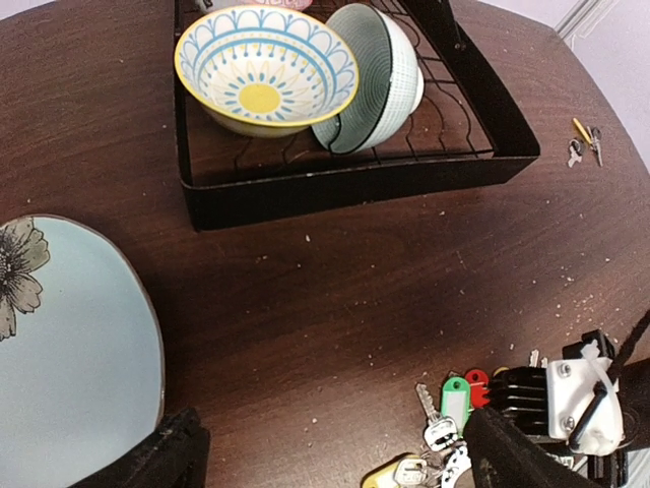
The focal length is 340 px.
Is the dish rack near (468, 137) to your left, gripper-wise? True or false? false
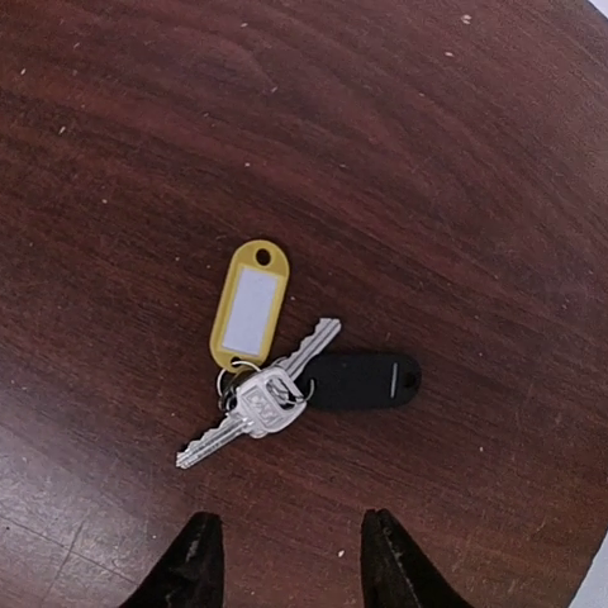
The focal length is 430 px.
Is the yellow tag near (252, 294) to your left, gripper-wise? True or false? true
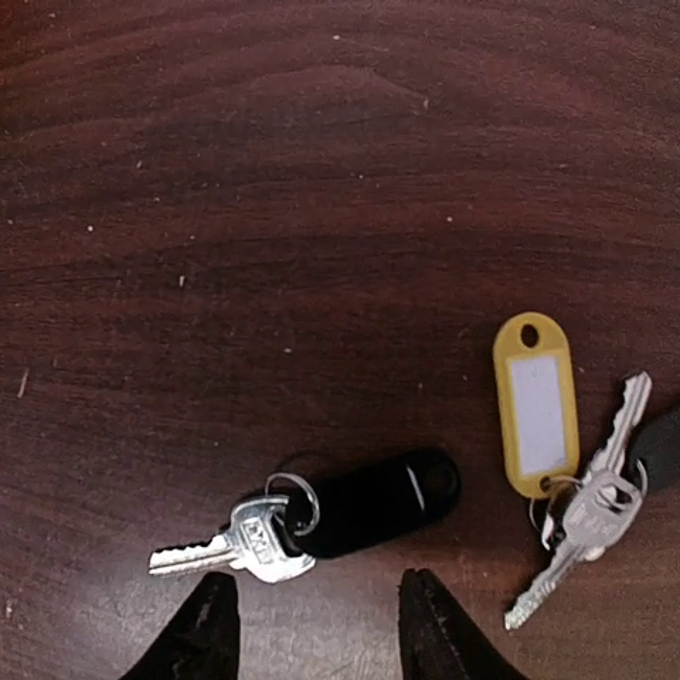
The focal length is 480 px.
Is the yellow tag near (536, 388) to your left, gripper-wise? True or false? false
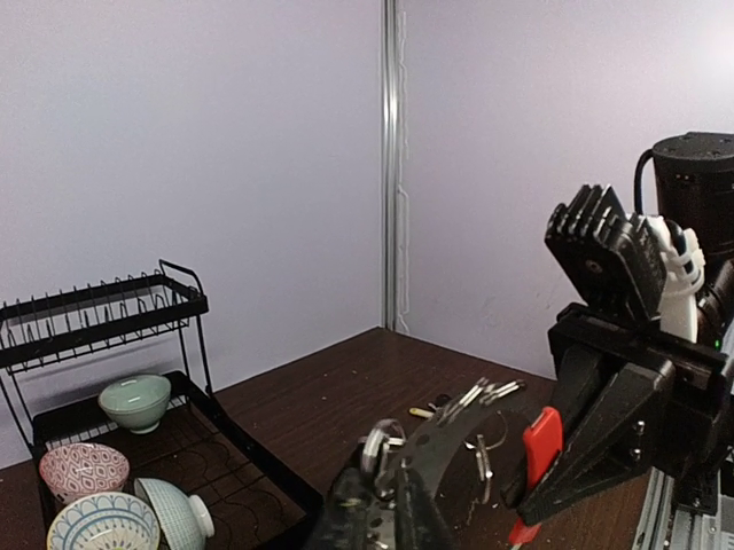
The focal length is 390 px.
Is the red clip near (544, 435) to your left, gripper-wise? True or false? false
